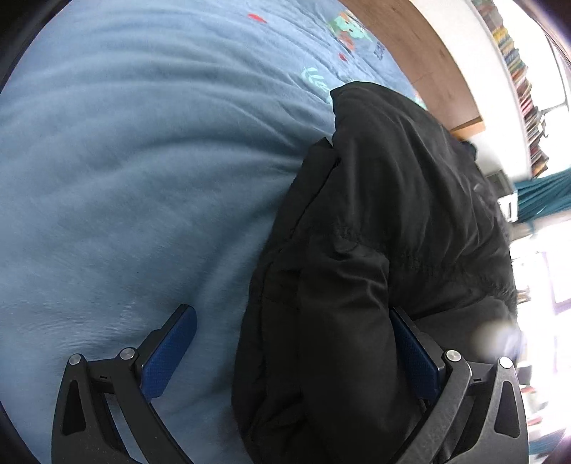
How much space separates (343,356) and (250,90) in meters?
0.211

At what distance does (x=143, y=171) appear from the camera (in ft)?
0.325

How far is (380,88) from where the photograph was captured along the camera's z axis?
14.2cm

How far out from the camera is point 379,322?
8.3 cm

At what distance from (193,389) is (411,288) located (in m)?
0.131

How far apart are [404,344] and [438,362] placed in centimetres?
2.6

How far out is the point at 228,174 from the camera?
13.4 centimetres

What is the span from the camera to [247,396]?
0.296 ft

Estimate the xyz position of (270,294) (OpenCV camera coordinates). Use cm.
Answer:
(-1.0, 2.7, 11.1)

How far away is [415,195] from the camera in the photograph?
4.28 inches

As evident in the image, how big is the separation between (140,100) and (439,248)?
8.53 inches

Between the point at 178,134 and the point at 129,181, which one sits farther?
the point at 178,134

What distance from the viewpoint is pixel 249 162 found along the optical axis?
14.7cm

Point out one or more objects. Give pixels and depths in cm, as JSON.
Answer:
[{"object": "blue bedspread", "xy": [135, 186], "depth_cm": 9.5}]

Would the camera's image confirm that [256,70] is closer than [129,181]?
No

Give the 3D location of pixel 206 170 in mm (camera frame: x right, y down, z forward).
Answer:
(-52, -45, 125)

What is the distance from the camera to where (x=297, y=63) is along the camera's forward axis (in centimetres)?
24.1

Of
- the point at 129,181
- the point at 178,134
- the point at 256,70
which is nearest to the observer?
the point at 129,181
